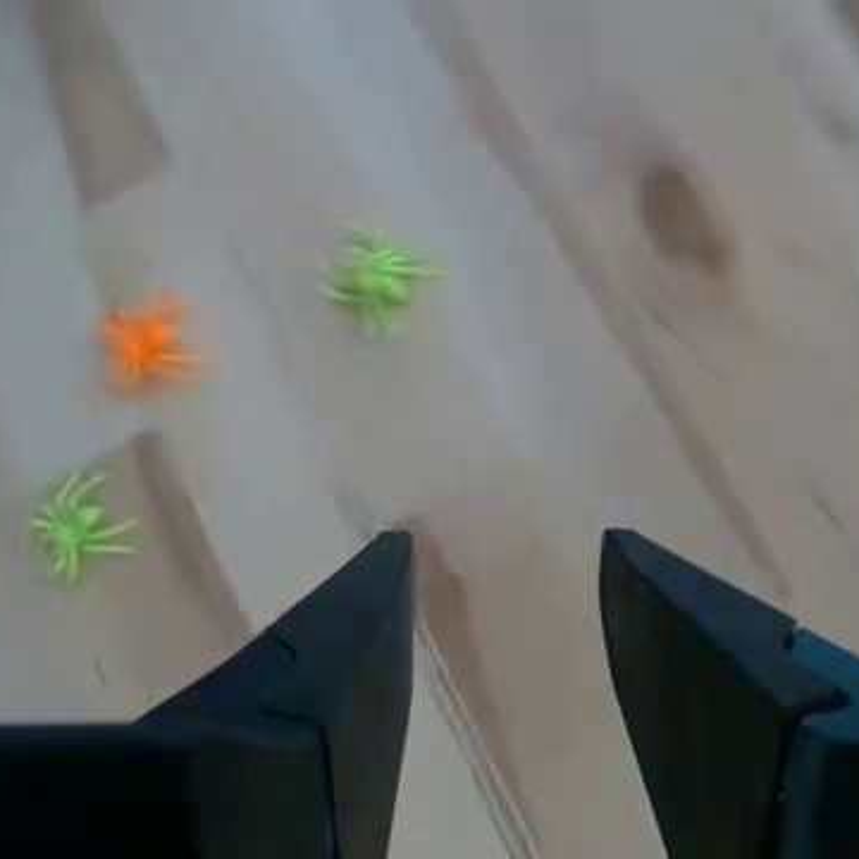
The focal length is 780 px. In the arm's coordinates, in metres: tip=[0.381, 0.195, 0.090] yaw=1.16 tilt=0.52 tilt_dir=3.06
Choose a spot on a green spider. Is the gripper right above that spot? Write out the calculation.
Green spider: at (373, 273)
Spot straight below the gripper: (552, 546)
Offset right in the image ≈ -0.048 m
Offset up in the image ≈ 0.076 m
Image right, in the arm's axes = (cos(yaw), sin(yaw)) = (cos(1.16), sin(1.16)) = (0.399, 0.917)
Image up, in the arm's axes = (-sin(yaw), cos(yaw)) = (-0.917, 0.399)
Move = offset right × image right + offset up × image up = -0.048 × (0.399, 0.917) + 0.076 × (-0.917, 0.399) = (-0.089, -0.014) m
Goal = tip + move = (0.381, 0.195) + (-0.089, -0.014) = (0.292, 0.181) m
Length of the move = √((-0.089)² + (-0.014)²) = 0.090 m
Lined up (within 0.02 m)? 0.090 ≥ 0.02, so no
